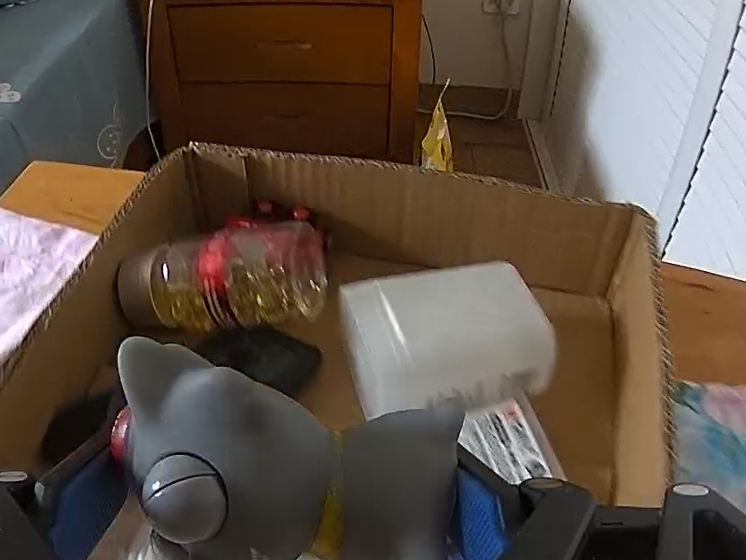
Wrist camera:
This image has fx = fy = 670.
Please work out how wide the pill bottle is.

1.7 in.

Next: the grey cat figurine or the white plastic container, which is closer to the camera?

The grey cat figurine.

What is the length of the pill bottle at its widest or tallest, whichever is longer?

3.9 in.

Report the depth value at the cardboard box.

10.8 in.

